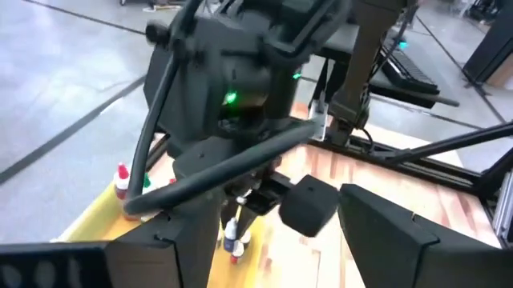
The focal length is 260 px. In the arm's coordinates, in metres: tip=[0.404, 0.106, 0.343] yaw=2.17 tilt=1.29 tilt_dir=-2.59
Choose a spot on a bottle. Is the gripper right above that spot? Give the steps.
Bottle: at (230, 231)
Spot straight below the gripper: (282, 191)
Gap right in the picture ≈ -0.015 m
Gap up in the picture ≈ 0.105 m (as if seen from straight overhead; perspective puts the point's pixel below the landing spot)
Picture right, in the arm's axes = (cos(yaw), sin(yaw)) = (cos(2.17), sin(2.17)) = (-0.564, 0.826)
Picture up, in the arm's axes = (-sin(yaw), cos(yaw)) = (-0.826, -0.564)
Move = gap right × picture right + gap up × picture up = -0.015 × (-0.564, 0.826) + 0.105 × (-0.826, -0.564) = (-0.078, -0.072) m
New position = tip + move = (0.404, 0.106) + (-0.078, -0.072) = (0.326, 0.034) m
Distance to move = √((-0.078)² + (-0.072)²) = 0.106 m
Lined up (within 0.02 m)? 0.106 ≥ 0.02, so no
